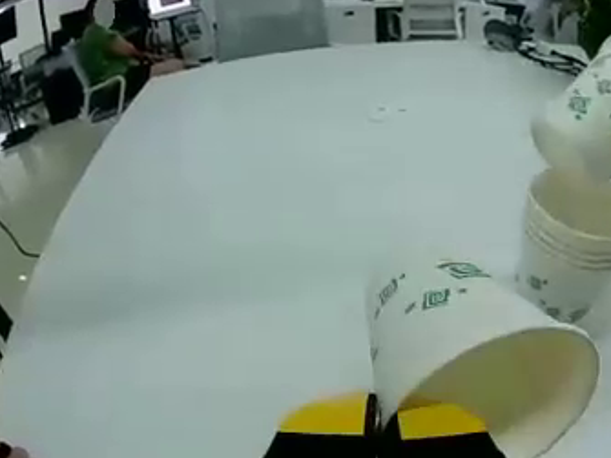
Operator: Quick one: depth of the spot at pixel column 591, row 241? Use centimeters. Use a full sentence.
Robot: In camera coordinates, the spot at pixel column 591, row 241 has a depth of 16.8 cm.
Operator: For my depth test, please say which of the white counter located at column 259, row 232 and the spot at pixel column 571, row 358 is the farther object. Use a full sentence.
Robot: Looking at the white counter located at column 259, row 232 and the spot at pixel column 571, row 358, the one further back is the white counter located at column 259, row 232.
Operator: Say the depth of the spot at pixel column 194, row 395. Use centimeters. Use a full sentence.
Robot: The spot at pixel column 194, row 395 is at a depth of 24.3 cm.
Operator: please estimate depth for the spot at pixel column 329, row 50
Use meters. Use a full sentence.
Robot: The spot at pixel column 329, row 50 appears at a camera distance of 1.052 m.
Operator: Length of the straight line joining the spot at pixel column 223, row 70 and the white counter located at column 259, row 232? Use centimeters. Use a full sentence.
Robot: Going straight from the spot at pixel column 223, row 70 to the white counter located at column 259, row 232 covers 77.9 cm.
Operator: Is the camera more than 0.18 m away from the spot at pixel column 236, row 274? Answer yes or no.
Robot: yes
